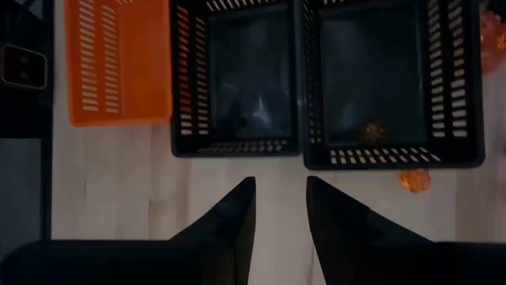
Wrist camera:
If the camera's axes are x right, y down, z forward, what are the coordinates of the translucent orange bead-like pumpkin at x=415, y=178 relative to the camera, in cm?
[13.1, 2.8, 20.8]

